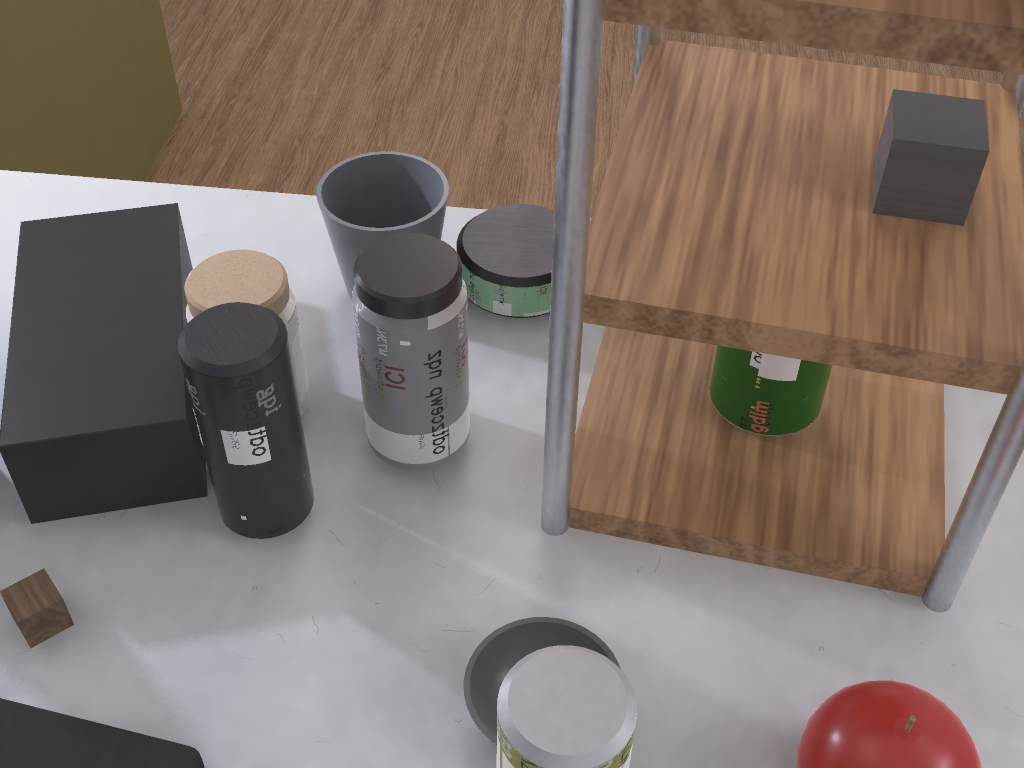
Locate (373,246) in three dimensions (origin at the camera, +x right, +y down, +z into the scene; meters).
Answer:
(-0.073, -0.073, 0.648)

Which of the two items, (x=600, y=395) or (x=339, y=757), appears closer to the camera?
(x=339, y=757)

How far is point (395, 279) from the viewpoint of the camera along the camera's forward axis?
0.630 m

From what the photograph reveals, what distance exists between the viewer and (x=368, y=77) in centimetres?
240.2

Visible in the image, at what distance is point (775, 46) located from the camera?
2.500 metres

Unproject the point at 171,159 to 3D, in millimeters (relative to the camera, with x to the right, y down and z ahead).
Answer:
(-610, -402, 2204)

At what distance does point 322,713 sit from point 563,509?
0.544ft

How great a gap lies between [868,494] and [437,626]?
0.249 m

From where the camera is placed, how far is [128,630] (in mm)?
638

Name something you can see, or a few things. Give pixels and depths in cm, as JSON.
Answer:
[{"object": "can", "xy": [509, 260], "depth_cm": 79.6}, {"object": "cup", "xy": [379, 202], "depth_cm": 82.1}]

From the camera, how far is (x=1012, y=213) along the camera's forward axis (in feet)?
2.001

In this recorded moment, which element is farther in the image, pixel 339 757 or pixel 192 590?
pixel 192 590

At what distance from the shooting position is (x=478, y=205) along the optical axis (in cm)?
211.9

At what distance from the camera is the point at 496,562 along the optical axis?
67.0 centimetres

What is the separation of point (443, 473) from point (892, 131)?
30.9 cm

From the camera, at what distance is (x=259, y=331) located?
602 mm

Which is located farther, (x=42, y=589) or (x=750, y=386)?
(x=750, y=386)

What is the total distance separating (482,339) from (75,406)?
0.843ft
